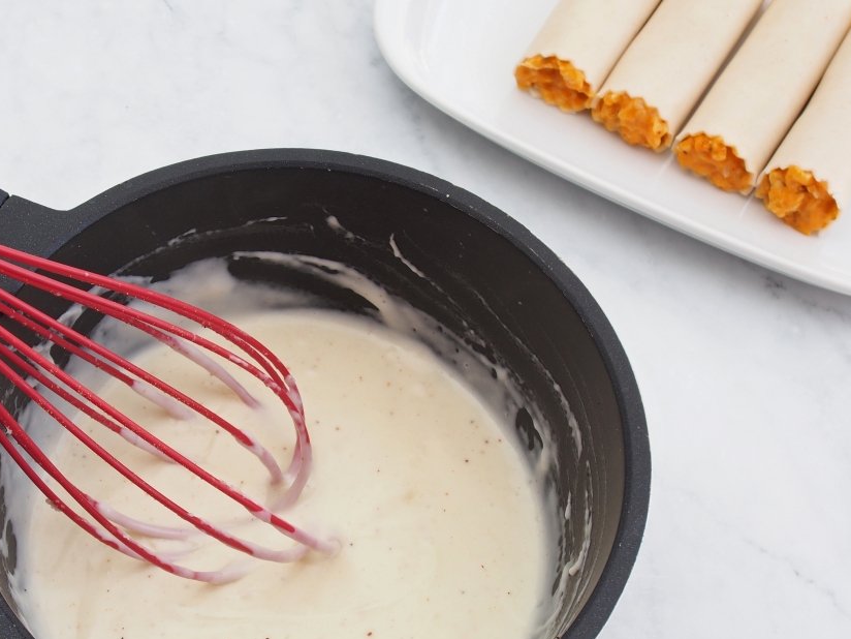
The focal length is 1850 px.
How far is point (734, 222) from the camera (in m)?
0.535
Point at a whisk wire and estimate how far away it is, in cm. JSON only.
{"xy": [37, 374], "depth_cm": 42.9}
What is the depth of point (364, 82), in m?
0.566
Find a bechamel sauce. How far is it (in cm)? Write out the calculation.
Location: (311, 613)
Edge pixels: (29, 625), (538, 497)
Span in pixels = sqrt((538 - 29)**2 + (625 - 497)**2) = 525 px
Physical span ~ 13.3 cm
Distance = focal length * physical span / span in pixels = 1850 * 13.3 / 525 = 46.9 cm
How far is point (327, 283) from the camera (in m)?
0.511
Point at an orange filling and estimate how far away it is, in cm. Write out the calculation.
Location: (631, 119)
Edge pixels: (596, 99), (670, 141)
Span in pixels = sqrt((670 - 596)**2 + (141 - 99)**2) = 85 px
Physical span ~ 2.5 cm
Distance = focal length * physical span / span in pixels = 1850 * 2.5 / 85 = 54.4 cm
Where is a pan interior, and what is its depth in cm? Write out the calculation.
Location: (407, 271)
Edge pixels: (25, 296), (609, 374)
Span in pixels = sqrt((609 - 25)**2 + (374 - 296)**2) = 589 px
Physical span ~ 15.1 cm
Distance = focal length * physical span / span in pixels = 1850 * 15.1 / 589 = 47.4 cm
